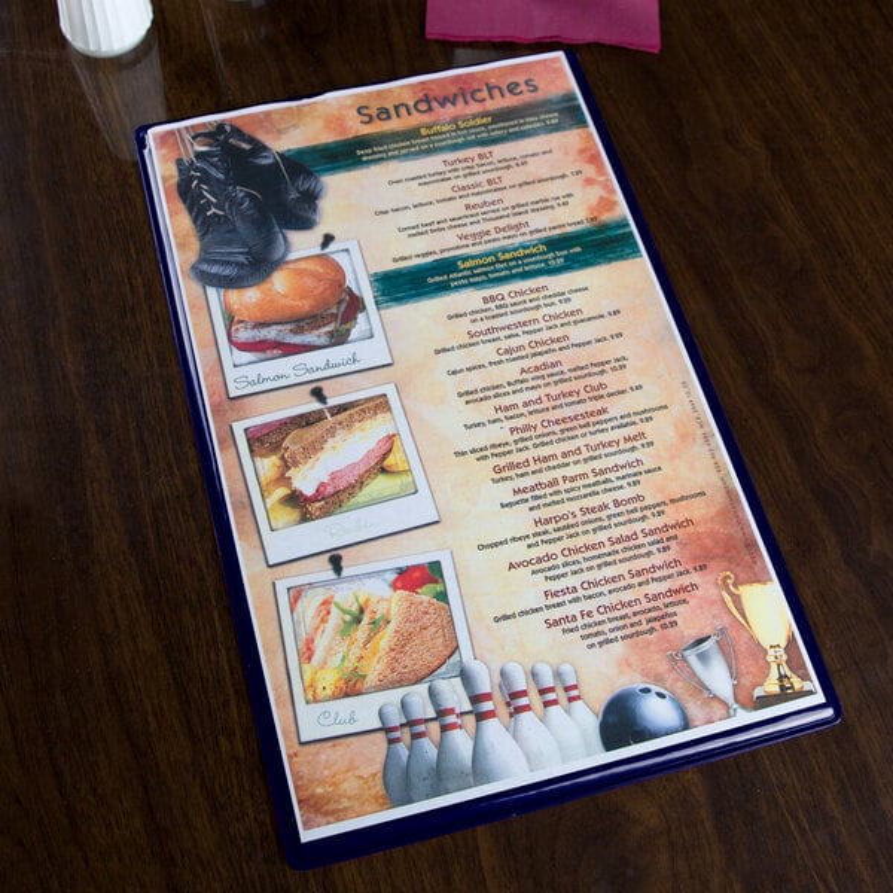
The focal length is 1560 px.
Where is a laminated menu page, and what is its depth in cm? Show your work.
Pixel: (460, 457)
Endpoints: (329, 94), (585, 791)
Size in pixels = √((585 − 329)² + (791 − 94)²) = 743 px
Actual size ≈ 33.0 cm
Distance from the camera = focal length × actual size / size in pixels = 1560 × 33.0 / 743 = 69.3 cm
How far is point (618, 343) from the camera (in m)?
0.723
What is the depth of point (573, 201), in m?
0.760
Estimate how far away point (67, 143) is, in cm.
77.7
